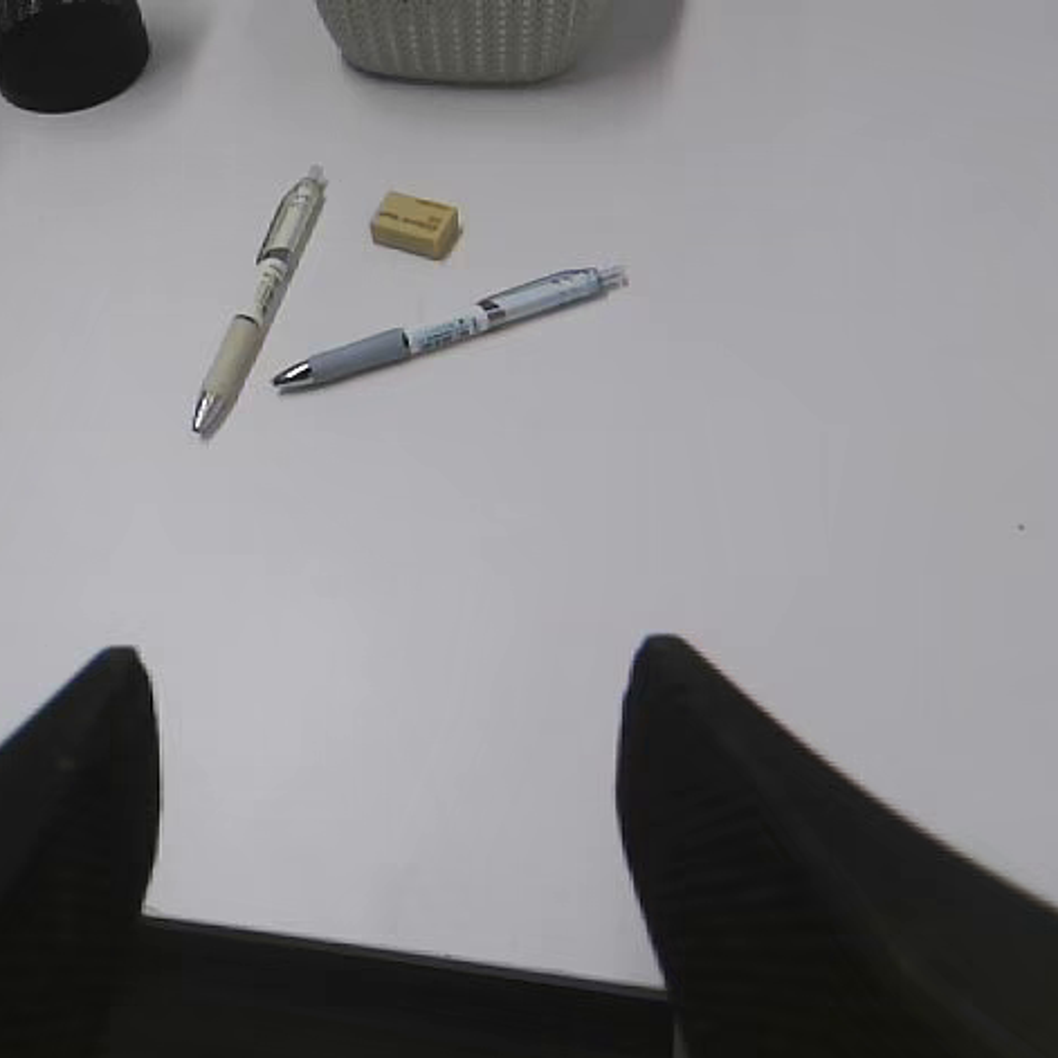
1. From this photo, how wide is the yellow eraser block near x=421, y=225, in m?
approx. 0.022 m
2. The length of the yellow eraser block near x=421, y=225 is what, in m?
approx. 0.034 m
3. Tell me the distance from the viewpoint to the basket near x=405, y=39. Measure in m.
approx. 0.490 m
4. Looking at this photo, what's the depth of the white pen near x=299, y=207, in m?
approx. 0.466 m
